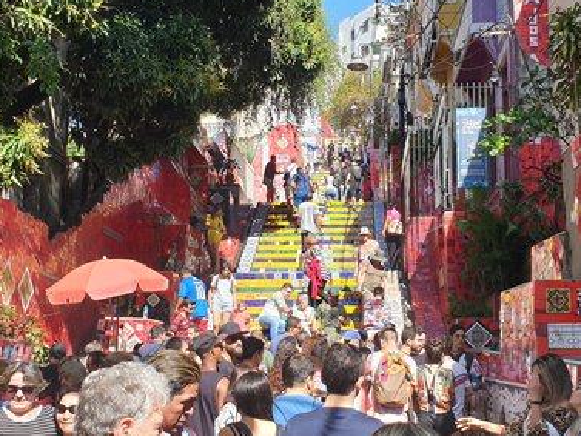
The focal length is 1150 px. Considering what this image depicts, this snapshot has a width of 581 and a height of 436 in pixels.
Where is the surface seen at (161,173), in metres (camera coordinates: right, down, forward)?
(-3.23, -1.12, 28.99)

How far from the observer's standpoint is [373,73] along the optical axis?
68.3 meters

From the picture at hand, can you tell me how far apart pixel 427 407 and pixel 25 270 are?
836 centimetres

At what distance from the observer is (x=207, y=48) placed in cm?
1810

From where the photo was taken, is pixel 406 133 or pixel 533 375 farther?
pixel 406 133

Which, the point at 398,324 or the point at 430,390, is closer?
the point at 430,390

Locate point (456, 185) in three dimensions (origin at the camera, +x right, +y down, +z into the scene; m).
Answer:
(3.43, -0.67, 23.65)

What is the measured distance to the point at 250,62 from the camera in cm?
2153

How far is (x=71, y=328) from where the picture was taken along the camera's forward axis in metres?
19.2

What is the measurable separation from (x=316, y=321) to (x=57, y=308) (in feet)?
15.2

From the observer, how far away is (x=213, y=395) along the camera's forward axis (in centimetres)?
789

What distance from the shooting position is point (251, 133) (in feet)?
175

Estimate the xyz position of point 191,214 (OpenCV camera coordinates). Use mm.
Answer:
(-2682, -85, 31543)

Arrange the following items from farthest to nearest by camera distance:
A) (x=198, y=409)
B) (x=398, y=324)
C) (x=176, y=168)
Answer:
(x=176, y=168), (x=398, y=324), (x=198, y=409)

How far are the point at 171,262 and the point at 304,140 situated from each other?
5042 centimetres

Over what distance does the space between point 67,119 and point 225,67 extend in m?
3.03

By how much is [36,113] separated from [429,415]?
12.2 m

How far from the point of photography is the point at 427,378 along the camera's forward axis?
10.2 meters

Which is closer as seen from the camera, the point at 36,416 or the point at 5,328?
the point at 36,416

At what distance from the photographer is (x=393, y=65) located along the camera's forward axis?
46896 millimetres

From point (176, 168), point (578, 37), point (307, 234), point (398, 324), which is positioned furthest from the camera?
point (176, 168)

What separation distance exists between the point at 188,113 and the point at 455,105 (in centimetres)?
941

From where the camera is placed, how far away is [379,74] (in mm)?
67069
